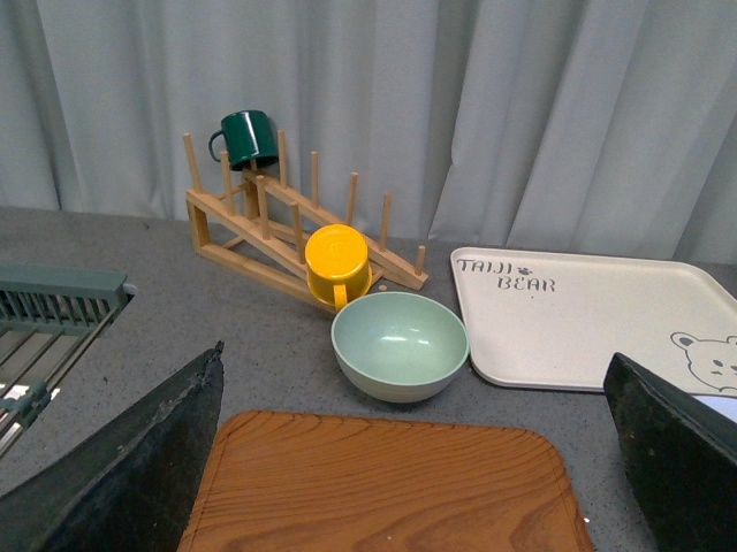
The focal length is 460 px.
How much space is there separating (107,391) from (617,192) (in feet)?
2.341

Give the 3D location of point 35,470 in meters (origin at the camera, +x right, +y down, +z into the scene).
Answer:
(-0.273, 0.154, 0.373)

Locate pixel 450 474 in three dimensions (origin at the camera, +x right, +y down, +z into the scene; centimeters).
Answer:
(6.9, 16.1, 38.4)

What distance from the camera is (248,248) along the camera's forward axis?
27.07 inches

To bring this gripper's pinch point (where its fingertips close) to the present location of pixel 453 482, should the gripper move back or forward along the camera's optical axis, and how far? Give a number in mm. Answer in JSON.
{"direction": "forward", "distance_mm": 275}

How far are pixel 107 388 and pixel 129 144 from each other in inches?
15.93

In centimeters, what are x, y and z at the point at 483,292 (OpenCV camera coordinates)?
(15.8, 1.3, 63.3)

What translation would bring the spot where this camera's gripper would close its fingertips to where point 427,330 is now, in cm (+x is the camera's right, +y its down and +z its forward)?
(5.5, 3.4, 40.5)

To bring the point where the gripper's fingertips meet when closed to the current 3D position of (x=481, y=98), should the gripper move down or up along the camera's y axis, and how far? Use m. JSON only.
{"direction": "up", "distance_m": 0.263}

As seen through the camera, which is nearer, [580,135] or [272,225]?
[580,135]

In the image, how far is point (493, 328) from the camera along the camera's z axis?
1.855ft

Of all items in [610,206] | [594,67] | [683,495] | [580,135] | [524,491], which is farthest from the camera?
[610,206]

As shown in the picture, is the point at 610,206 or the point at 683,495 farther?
the point at 610,206

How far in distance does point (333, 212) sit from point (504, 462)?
0.460 meters

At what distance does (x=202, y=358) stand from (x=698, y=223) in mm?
855

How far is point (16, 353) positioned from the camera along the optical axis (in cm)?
55.4

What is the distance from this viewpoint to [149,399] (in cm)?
7.9

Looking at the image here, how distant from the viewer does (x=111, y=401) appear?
1.432 feet

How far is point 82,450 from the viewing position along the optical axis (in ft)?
0.223

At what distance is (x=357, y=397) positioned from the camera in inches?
18.15

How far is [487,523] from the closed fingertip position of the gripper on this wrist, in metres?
0.309

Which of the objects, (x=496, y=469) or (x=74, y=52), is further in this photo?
(x=74, y=52)

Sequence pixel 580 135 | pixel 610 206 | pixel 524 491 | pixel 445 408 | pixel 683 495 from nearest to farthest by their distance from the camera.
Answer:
pixel 683 495
pixel 524 491
pixel 445 408
pixel 580 135
pixel 610 206

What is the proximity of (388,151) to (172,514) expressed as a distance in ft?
2.063

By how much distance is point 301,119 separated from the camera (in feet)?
2.170

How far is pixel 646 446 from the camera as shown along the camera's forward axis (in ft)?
0.280

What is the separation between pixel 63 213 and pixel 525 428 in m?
0.773
